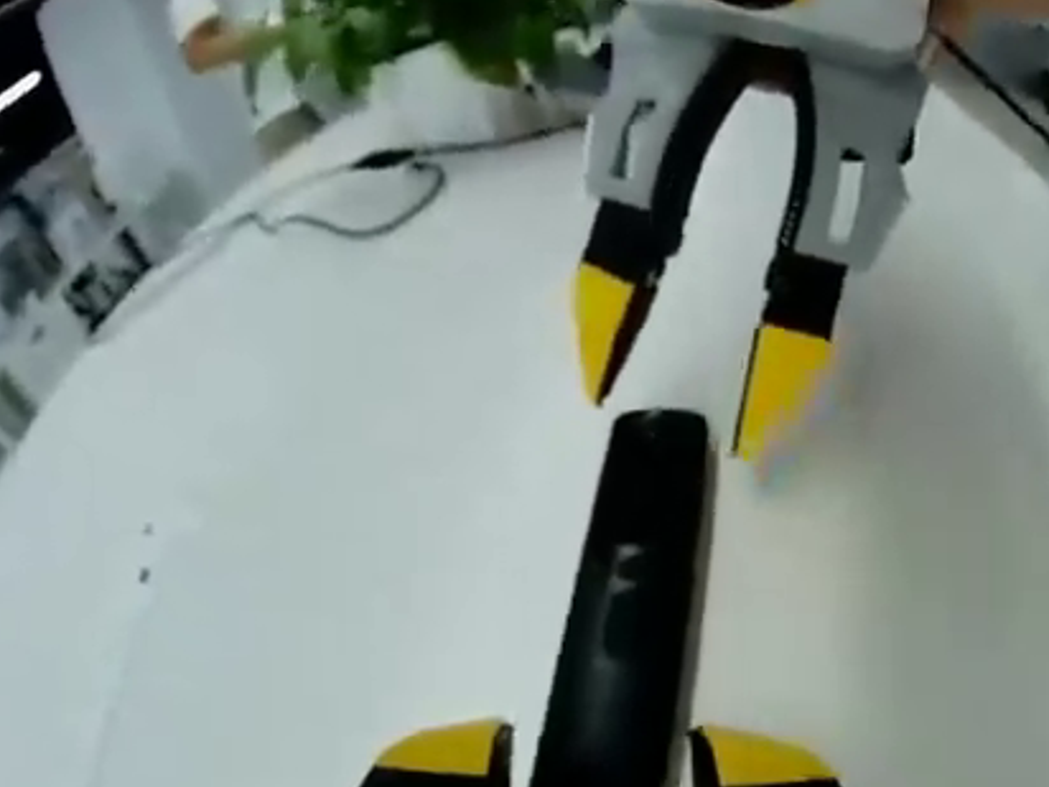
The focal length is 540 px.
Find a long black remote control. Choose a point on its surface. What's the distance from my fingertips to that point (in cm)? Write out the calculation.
Where the fingertips would meet: at (596, 663), depth ≈ 12.4 cm
Long black remote control: at (612, 729), depth ≈ 14.6 cm
Forward = object depth − fingertip depth = 14.6 − 12.4 = 2.2 cm
Right of the fingertips ≈ 0.4 cm
Down from the fingertips ≈ 3.1 cm
Distance = √(forward² + right² + down²) = √(2.2² + 0.4² + 3.1²) = 3.8 cm
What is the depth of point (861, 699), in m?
0.147
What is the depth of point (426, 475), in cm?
23.4
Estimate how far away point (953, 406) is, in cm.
20.8
